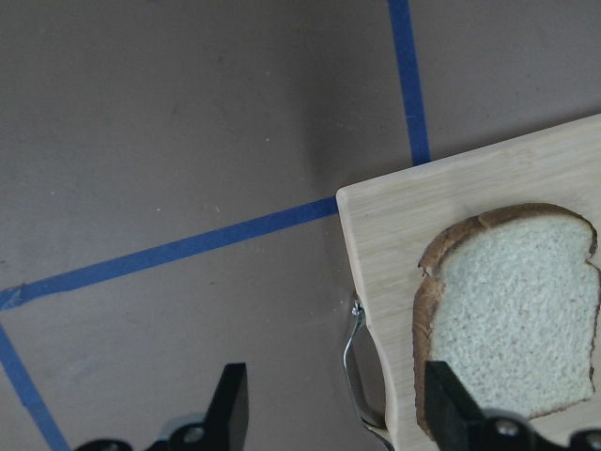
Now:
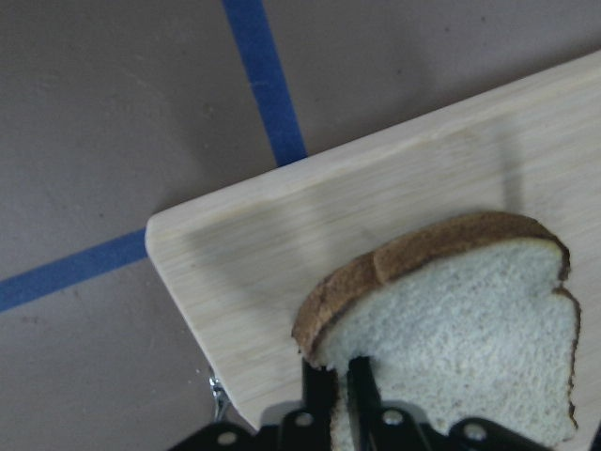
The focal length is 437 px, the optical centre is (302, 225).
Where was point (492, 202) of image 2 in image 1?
[542, 196]
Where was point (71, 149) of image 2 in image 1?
[307, 144]
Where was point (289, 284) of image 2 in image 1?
[417, 235]
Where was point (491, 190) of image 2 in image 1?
[542, 188]
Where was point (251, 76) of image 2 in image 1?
[407, 112]
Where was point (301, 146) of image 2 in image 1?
[428, 155]
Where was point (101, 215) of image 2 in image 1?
[313, 185]
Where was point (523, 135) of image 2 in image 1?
[562, 155]
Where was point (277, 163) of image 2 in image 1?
[413, 163]
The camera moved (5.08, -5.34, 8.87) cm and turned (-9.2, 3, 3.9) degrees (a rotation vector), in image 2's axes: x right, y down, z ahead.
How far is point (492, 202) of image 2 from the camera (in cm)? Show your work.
In image 1: (542, 196)
Lens distortion: small
With the camera's turn undone = (542, 196) rotated by (9.2, -3, -3.9) degrees = (514, 110)
Shift in y = 110 − 202 = -92 px
Pixels from centre = 110 − 225 = -115 px
Depth = (focal length × move down − pixels from centre × move ahead) ÷ shift = (437 × (-5.34) − (-115) × 8.87) ÷ (-92) = (-2333.58 − (-1020.05)) ÷ (-92) = -1313.53 ÷ (-92) = 14.3 cm
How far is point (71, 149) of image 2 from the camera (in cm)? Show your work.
In image 1: (307, 144)
Lens distortion: small
With the camera's turn undone = (307, 144) rotated by (9.2, -3, -3.9) degrees = (276, 69)
Shift in x = 276 − 71 = 205 px
Pixels from centre = 276 − 302 = -26 px
Depth = (focal length × move right − pixels from centre × move ahead) ÷ shift = (437 × 5.08 − (-26) × 8.87) ÷ 205 = (2219.96 − (-230.62)) ÷ 205 = 2450.58 ÷ 205 = 12.0 cm
